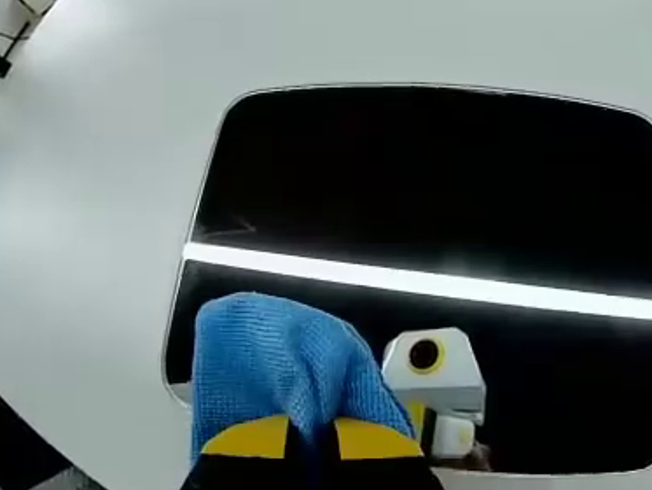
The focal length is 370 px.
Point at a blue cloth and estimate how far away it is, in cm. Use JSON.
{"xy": [268, 354], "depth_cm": 10.9}
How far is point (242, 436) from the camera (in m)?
0.092
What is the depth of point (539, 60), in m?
0.137
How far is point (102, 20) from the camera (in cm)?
30.1
